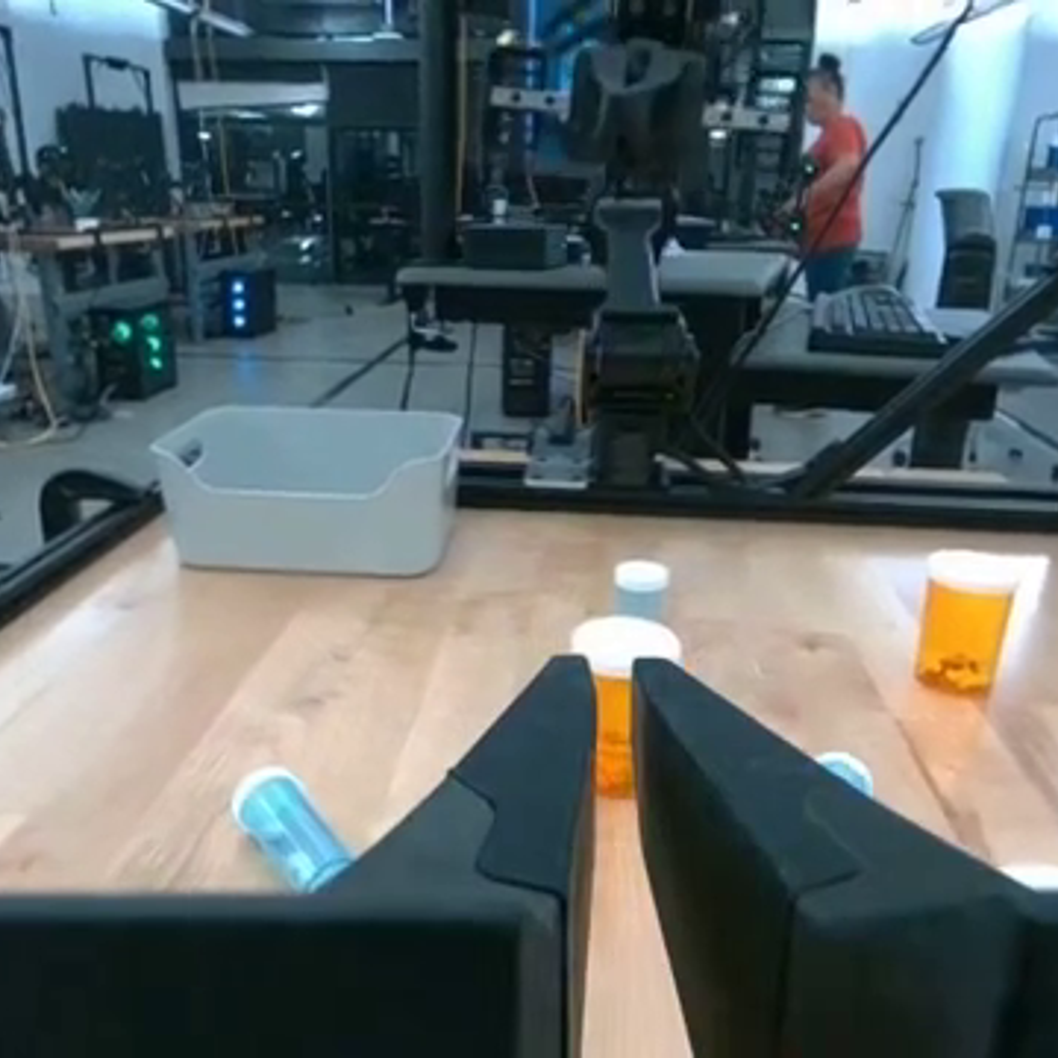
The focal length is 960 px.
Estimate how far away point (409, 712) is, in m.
0.465
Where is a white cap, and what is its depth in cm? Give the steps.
Pixel: (621, 633)
Edge pixels: (571, 648), (680, 648)
Apparent span = 680 - 571 = 109 px
True span ≈ 4.6 cm
Distance from the camera = focal length · true span / apparent span = 960 · 4.6 / 109 = 40.5 cm
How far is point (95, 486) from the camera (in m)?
0.700
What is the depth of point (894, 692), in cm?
49.2
